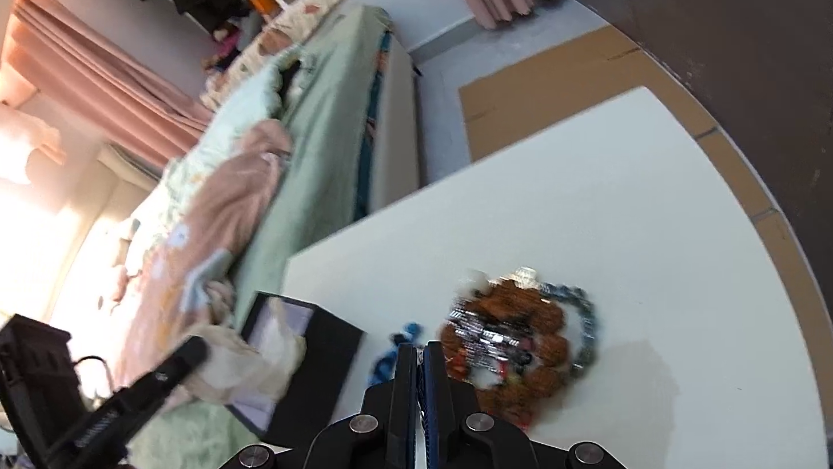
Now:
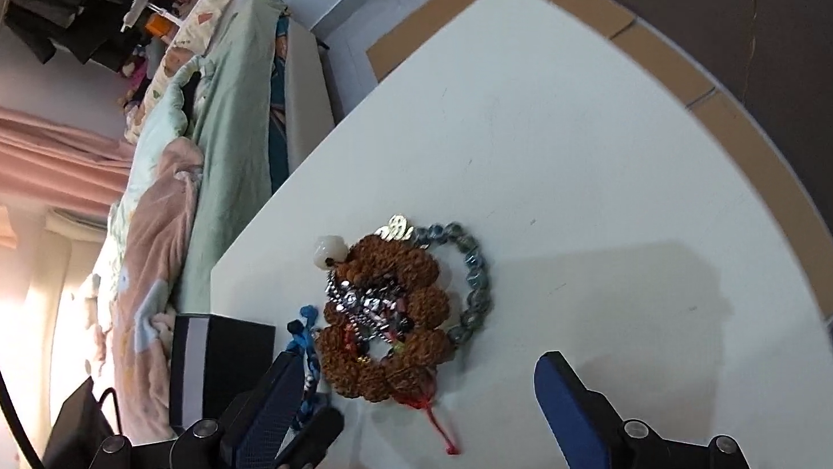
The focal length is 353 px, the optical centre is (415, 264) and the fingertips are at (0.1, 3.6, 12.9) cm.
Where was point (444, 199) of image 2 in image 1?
[564, 263]
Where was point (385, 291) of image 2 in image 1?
[507, 329]
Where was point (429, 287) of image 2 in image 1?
[554, 334]
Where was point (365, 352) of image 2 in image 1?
[469, 376]
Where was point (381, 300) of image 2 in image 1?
[502, 335]
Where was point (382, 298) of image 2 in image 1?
[503, 334]
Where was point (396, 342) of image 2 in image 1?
[510, 373]
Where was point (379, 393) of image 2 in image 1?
[492, 412]
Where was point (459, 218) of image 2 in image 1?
[581, 284]
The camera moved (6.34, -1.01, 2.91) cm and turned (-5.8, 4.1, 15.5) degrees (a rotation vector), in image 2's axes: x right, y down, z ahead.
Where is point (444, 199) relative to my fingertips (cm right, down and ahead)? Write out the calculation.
Same point in image 1: (564, 263)
Lens distortion: too large to triangulate
Depth ~ 19.0 cm
Right of the camera = (x - centre x) * depth / focal length = (444 - 415) * 19.0 / 353 = 1.6 cm
Down from the camera = (y - centre y) * depth / focal length = (199 - 264) * 19.0 / 353 = -3.5 cm
From the fingertips = (right, down, depth) - fingertips = (1.6, -3.5, 19.0) - (0.1, 3.6, 12.9) = (1.5, -7.1, 6.1) cm
Between the fingers? no
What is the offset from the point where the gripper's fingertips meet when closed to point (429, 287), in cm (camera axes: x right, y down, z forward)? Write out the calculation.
Same point in image 1: (554, 334)
Lens distortion: too large to triangulate
Depth ~ 16.0 cm
Right of the camera = (x - centre x) * depth / focal length = (429 - 415) * 16.0 / 353 = 0.6 cm
Down from the camera = (y - centre y) * depth / focal length = (287 - 264) * 16.0 / 353 = 1.0 cm
From the fingertips = (right, down, depth) - fingertips = (0.6, 1.0, 16.0) - (0.1, 3.6, 12.9) = (0.5, -2.6, 3.1) cm
Between the fingers? no
